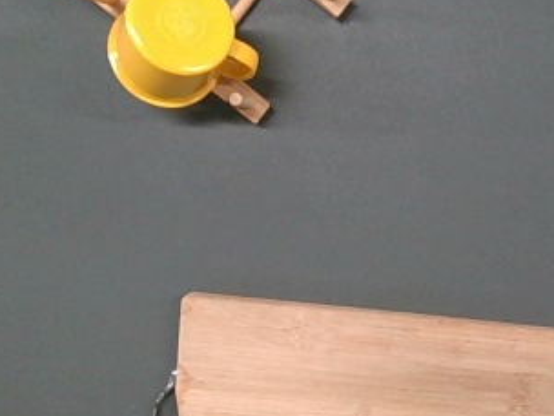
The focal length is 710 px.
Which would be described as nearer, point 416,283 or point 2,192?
point 416,283

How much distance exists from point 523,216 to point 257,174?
0.689 ft

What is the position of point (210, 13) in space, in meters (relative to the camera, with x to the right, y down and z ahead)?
(-0.040, -0.123, 0.470)

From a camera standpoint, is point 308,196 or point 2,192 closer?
point 308,196

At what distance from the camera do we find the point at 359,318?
0.544 m

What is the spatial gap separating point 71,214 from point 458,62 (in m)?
0.323

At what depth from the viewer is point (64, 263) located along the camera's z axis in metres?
0.593

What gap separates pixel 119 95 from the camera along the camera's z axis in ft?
1.896

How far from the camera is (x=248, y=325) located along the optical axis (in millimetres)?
560

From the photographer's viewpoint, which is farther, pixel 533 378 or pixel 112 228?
pixel 112 228

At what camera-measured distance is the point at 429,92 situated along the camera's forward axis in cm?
53.7

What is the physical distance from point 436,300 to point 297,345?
114 millimetres

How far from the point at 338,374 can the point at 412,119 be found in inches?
8.16

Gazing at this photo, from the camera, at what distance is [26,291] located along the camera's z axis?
600 millimetres

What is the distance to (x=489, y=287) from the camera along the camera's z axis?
536 millimetres

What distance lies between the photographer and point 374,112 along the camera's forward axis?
54.5 cm

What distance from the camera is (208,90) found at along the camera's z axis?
0.525 metres

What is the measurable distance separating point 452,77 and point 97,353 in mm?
356

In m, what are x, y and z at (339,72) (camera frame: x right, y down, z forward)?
(0.049, -0.104, 0.548)

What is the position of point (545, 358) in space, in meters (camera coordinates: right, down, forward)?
(0.208, 0.117, 0.518)

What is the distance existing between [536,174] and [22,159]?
40.0cm
